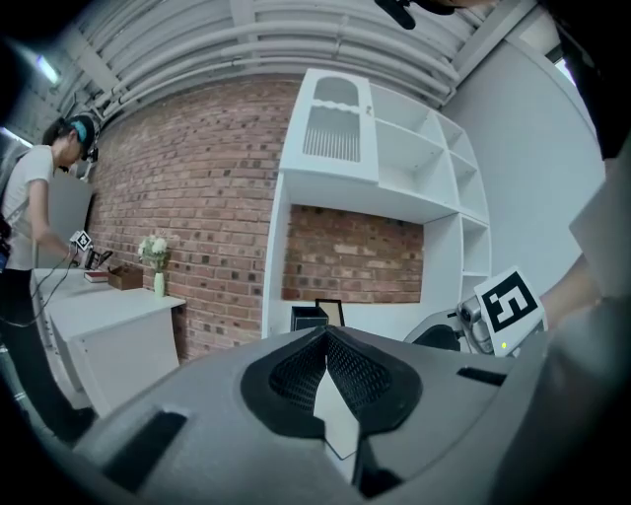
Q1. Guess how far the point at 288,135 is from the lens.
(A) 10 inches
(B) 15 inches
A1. B

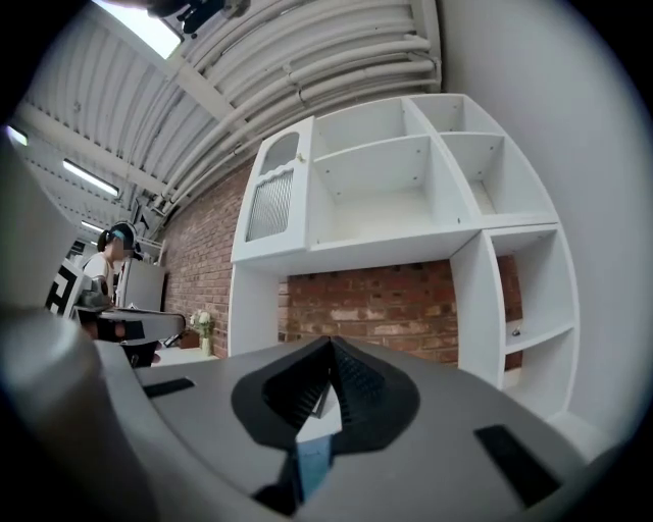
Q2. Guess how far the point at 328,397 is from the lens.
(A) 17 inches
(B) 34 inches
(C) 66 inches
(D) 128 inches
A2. A

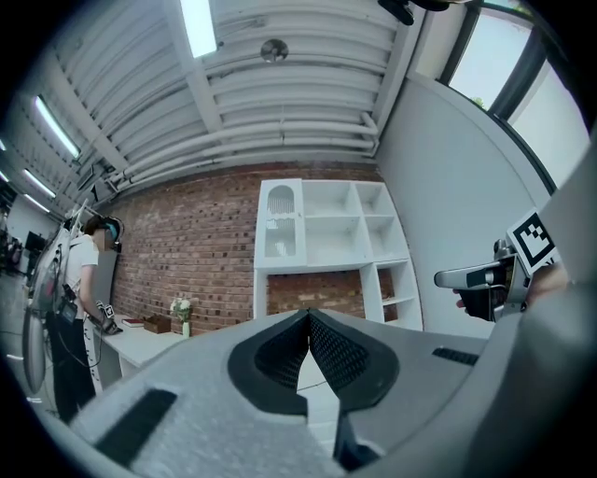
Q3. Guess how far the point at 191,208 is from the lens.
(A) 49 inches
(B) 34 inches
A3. A

